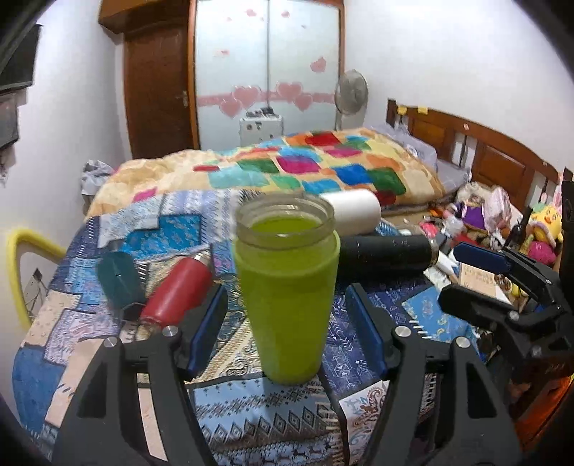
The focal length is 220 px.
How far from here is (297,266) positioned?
0.103 meters

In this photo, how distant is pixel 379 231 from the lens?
1.361 ft

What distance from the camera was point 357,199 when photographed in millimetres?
364

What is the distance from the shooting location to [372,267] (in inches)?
11.04

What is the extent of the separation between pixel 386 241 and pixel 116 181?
34.33 inches

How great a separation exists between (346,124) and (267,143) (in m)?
1.393

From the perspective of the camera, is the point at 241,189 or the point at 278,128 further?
the point at 278,128

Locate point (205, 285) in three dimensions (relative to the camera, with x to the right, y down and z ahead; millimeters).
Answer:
(-104, 70, 261)

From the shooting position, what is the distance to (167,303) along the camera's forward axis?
0.681 feet

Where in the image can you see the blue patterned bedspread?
(280, 423)

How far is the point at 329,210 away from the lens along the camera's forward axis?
117 mm

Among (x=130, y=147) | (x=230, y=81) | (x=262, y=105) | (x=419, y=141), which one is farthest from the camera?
(x=130, y=147)

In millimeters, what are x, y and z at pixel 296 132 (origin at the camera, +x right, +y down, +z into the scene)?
(97, -1028, 2126)

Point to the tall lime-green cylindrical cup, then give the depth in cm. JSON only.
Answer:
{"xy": [287, 305], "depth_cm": 11.4}

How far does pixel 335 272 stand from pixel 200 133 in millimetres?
2173

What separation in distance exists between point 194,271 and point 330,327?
182 millimetres

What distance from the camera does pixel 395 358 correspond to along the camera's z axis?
6.1 cm

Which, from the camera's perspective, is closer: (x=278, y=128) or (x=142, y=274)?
(x=142, y=274)

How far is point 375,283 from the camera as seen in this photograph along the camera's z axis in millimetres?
305
